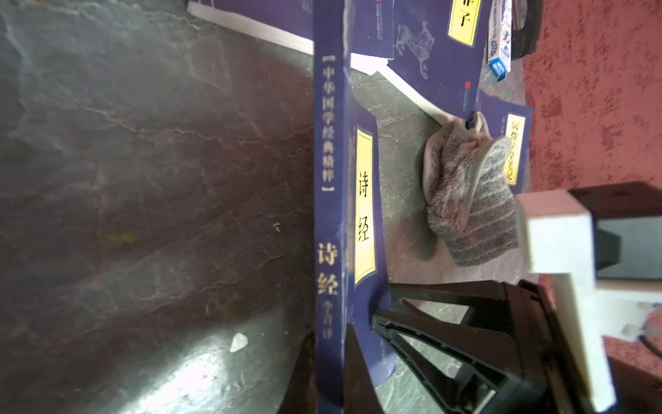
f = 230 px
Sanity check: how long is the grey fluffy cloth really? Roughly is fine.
0.13 m
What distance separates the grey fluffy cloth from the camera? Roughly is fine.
0.22 m
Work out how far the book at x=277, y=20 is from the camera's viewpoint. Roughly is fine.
0.13 m
